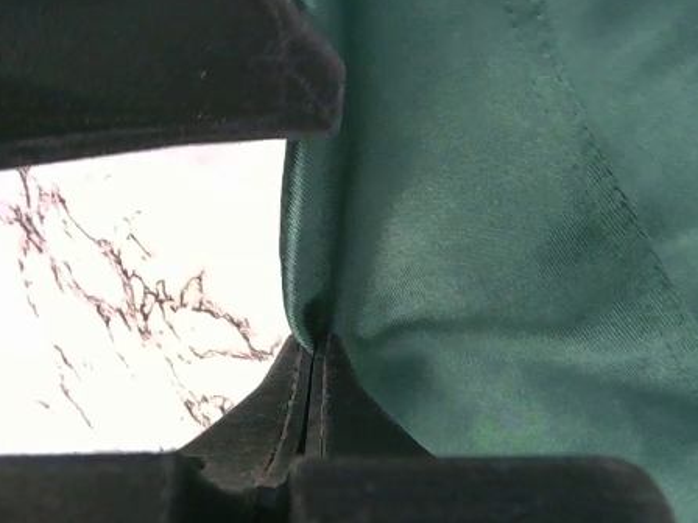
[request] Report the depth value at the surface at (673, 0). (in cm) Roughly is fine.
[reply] Approximately 12 cm.
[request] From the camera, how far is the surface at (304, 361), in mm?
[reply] Approximately 122 mm.
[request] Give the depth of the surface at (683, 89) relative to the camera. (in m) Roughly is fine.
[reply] Approximately 0.12 m.
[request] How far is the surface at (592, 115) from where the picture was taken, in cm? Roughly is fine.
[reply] Approximately 13 cm.
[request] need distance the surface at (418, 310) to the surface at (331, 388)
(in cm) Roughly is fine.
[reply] Approximately 5 cm.
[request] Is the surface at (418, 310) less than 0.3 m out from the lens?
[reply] Yes.
